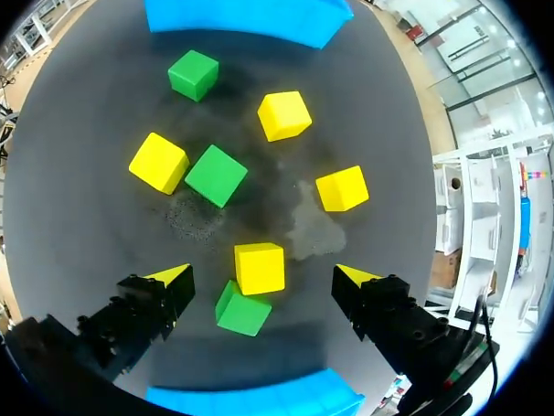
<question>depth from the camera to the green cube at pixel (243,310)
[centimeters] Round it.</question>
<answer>11 cm</answer>
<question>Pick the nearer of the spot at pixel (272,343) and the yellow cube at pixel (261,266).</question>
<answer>The yellow cube at pixel (261,266)</answer>
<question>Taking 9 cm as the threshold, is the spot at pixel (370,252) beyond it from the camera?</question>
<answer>Yep</answer>
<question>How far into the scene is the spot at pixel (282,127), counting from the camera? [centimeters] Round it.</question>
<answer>13 cm</answer>
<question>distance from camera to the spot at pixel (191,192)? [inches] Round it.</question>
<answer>5 in</answer>
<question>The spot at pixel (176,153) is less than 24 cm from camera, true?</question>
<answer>Yep</answer>
